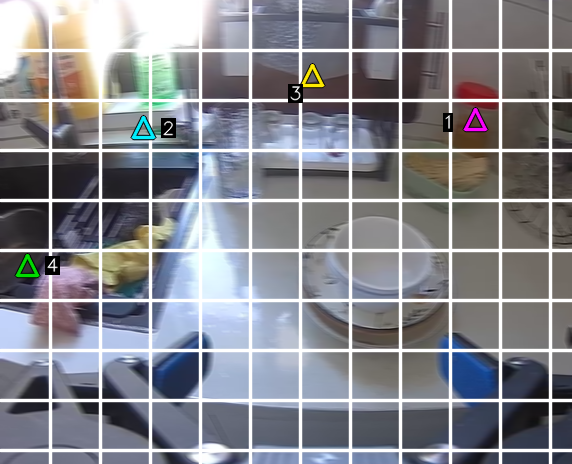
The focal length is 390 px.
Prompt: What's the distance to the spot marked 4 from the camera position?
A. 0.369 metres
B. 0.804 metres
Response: B.

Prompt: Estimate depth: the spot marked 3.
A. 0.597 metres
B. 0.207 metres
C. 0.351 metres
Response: A.

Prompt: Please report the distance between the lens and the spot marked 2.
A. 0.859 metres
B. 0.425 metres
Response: A.

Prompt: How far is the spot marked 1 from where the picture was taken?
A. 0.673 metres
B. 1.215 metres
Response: A.

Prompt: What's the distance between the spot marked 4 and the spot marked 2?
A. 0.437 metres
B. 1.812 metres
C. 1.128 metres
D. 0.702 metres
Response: A.

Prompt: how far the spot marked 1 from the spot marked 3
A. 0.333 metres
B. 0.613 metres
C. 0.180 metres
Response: A.

